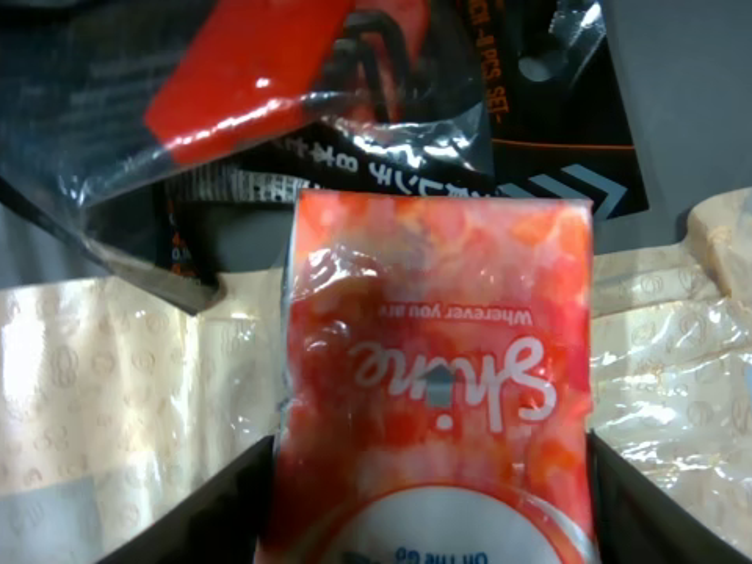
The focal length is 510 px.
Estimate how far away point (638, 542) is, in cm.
6.3
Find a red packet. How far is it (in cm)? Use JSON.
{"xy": [433, 467], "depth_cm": 7.3}
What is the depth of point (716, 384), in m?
0.102
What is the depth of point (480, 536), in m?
0.071
